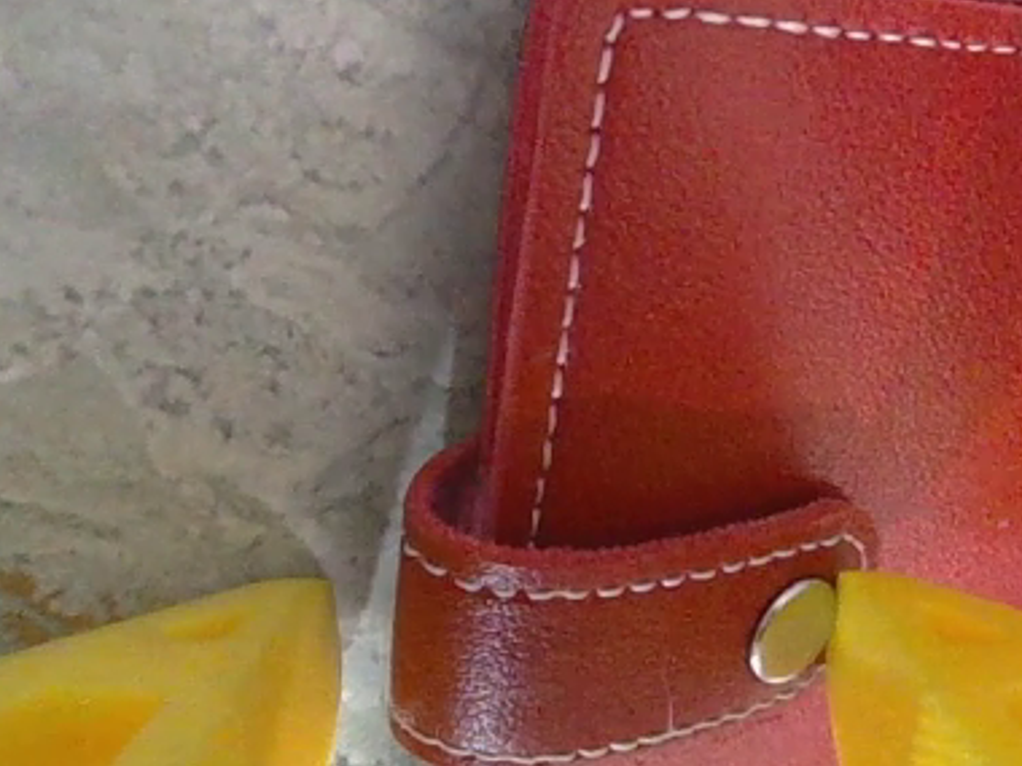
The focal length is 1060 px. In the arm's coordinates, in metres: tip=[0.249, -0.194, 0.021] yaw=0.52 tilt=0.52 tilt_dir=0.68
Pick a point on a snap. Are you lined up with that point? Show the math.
Snap: pixel (789, 630)
Where the gripper would land: (579, 632)
Error right in the picture ~ 0.014 m
Error up in the picture ~ 0.002 m
Picture right, in the arm's axes = (cos(yaw), sin(yaw)) = (cos(0.52), sin(0.52)) = (0.868, 0.497)
Picture up, in the arm's axes = (-sin(yaw), cos(yaw)) = (-0.497, 0.868)
Move = error right * picture right + error up * picture up = 0.014 * (0.868, 0.497) + 0.002 * (-0.497, 0.868) = (0.011, 0.009) m
New position = tip + move = (0.249, -0.194) + (0.011, 0.009) = (0.260, -0.185) m
Length of the move = sqrt(0.011**2 + 0.009**2) = 0.014 m
Lined up (within 0.02 m)? 0.014 < 0.02, so yes
